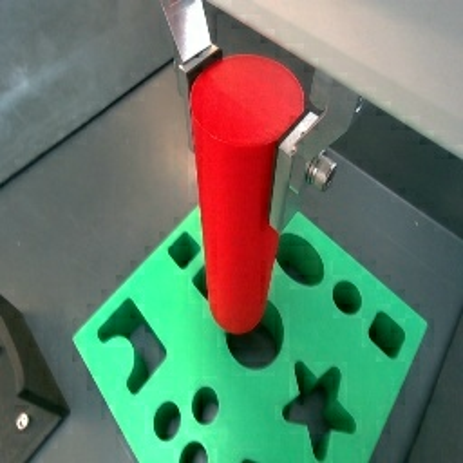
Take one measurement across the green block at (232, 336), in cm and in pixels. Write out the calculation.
True size ≈ 31.2 cm
Edge pixels: (75, 336), (422, 336)
Size in the image = 422 − 75 = 347 px
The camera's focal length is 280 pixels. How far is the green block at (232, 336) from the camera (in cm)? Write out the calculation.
Distance = focal length × true size / size in the image = 280 × 31.2 / 347 = 25.2 cm
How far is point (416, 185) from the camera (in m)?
0.356
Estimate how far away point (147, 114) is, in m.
0.476
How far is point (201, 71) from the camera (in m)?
0.131
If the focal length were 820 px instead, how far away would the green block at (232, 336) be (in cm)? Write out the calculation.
Distance = focal length × true size / size in the image = 820 × 31.2 / 347 = 73.7 cm
